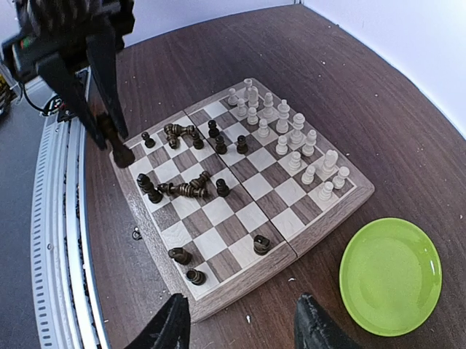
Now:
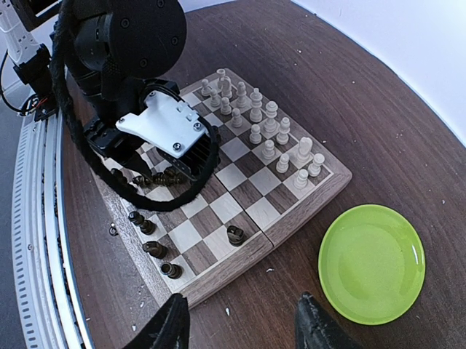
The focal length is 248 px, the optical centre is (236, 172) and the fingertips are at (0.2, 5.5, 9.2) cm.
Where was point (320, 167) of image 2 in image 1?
[344, 180]
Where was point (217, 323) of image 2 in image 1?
[237, 330]
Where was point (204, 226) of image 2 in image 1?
[229, 234]
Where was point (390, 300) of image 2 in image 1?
[407, 312]
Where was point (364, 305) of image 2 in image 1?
[382, 317]
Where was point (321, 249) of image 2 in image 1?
[343, 260]
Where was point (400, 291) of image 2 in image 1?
[417, 304]
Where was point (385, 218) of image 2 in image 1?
[405, 232]
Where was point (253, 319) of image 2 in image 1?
[272, 327]
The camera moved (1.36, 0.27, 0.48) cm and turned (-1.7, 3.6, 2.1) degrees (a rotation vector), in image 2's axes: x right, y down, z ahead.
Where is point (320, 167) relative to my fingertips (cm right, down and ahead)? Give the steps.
In image 1: (344, 180)
Lens distortion: small
Without the rotation = (344, 180) rotated by (1.7, -3.6, -2.1) degrees = (326, 169)
Disparity in x = 326 - 320 = 6 px, too small to triangulate
Estimated depth ≈ 30.8 cm
Right of the camera ≈ 10.8 cm
Down from the camera ≈ -0.7 cm
Offset = (right, down, depth) - fingertips = (10.8, -0.7, 30.8) - (0.2, 5.5, 9.2) = (10.6, -6.2, 21.6) cm
Between the fingers? no
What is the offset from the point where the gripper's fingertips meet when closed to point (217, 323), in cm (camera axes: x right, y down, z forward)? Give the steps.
In image 1: (237, 330)
Lens distortion: too large to triangulate
Estimated depth ≈ 24.3 cm
Right of the camera ≈ -2.2 cm
Down from the camera ≈ 17.0 cm
Offset = (right, down, depth) - fingertips = (-2.2, 17.0, 24.3) - (0.2, 5.5, 9.2) = (-2.4, 11.5, 15.1) cm
Between the fingers? no
